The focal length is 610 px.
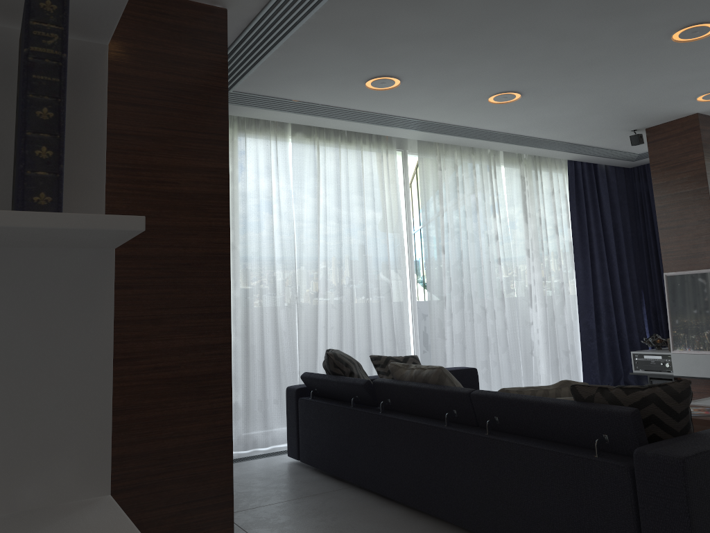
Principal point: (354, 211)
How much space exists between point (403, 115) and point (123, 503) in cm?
346

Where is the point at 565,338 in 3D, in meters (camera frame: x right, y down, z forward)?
(2.19, 1.32, 6.38)

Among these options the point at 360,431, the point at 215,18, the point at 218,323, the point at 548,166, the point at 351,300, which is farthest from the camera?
the point at 548,166

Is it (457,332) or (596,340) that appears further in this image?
(596,340)

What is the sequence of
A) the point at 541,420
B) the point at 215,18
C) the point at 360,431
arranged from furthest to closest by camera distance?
the point at 360,431 > the point at 215,18 > the point at 541,420

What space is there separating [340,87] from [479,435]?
2585mm

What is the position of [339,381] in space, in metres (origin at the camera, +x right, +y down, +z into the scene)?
(-0.09, 1.02, 3.68)

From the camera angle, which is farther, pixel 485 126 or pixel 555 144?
pixel 555 144

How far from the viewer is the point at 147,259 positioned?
2.74 m

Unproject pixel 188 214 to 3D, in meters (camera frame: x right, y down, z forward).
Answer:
(-0.78, 0.01, 2.87)

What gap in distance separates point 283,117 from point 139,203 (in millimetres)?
2311

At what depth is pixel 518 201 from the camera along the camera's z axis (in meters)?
6.39

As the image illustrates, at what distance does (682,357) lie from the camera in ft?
17.3

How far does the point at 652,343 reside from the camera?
579 centimetres

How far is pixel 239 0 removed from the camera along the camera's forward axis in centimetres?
308

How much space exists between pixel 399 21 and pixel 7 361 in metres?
2.95

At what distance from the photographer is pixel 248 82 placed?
164 inches

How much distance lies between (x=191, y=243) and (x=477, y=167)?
3935mm

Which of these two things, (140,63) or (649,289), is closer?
(140,63)

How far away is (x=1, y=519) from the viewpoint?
757mm

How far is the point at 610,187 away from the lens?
7202mm

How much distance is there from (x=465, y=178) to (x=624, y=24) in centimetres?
270

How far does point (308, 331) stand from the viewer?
4978 millimetres
